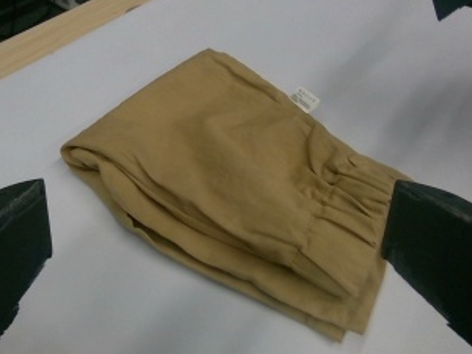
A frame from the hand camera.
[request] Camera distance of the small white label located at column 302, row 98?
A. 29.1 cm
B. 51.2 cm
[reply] A
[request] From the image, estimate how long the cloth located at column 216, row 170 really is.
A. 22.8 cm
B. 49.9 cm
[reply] A
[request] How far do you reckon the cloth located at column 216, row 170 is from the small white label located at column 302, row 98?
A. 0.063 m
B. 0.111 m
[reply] B
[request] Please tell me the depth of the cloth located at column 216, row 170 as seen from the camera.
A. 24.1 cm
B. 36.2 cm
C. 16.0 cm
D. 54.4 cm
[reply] A
